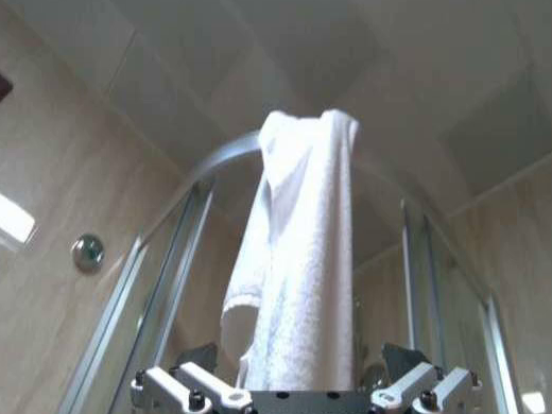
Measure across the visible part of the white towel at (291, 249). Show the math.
True span ≈ 20.5 cm
Endpoints: (241, 249), (351, 251)
Apparent span = sqrt((351 - 241)^2 + (251 - 249)^2) = 110 px
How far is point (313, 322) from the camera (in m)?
0.43
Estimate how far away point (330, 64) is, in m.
1.09
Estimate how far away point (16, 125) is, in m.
1.08
